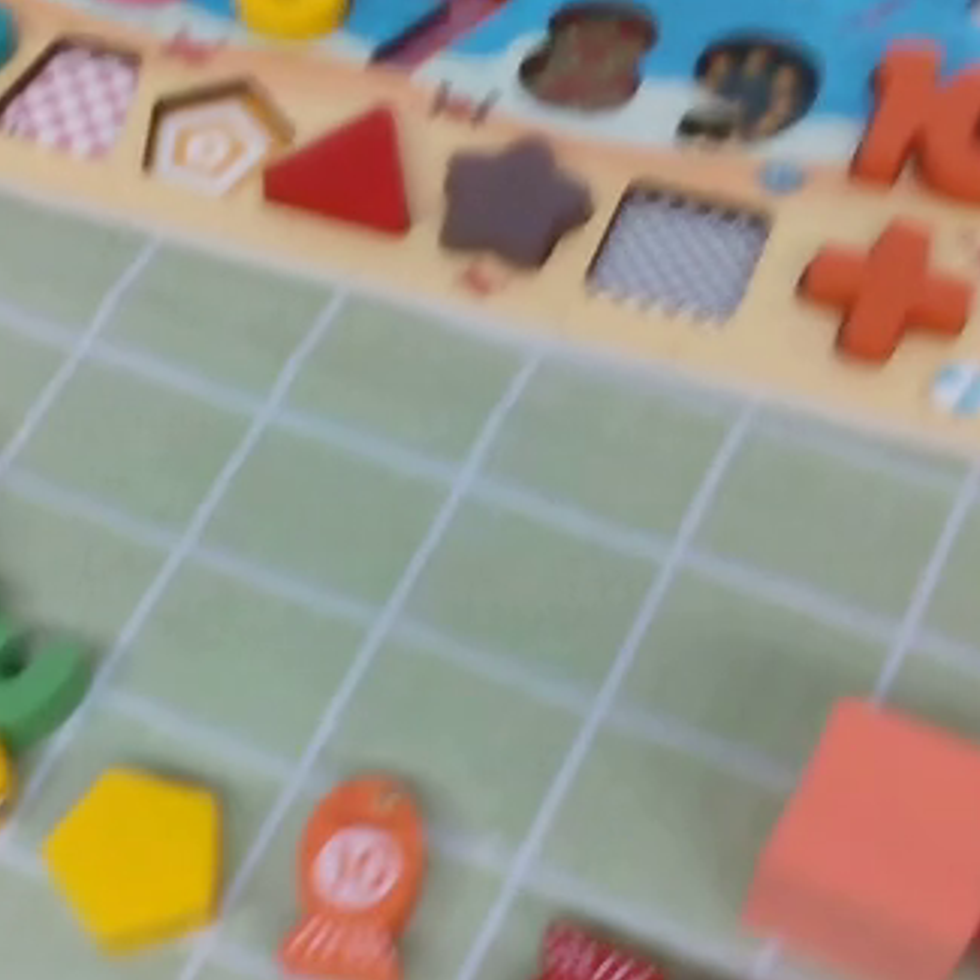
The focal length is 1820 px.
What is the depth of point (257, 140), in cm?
44.2
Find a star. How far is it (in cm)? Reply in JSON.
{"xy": [514, 200], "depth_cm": 41.4}
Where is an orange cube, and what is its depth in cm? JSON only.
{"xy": [894, 839], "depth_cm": 31.0}
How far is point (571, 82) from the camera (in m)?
0.441
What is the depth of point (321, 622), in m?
0.379
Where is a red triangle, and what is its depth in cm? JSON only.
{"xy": [345, 176], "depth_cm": 42.8}
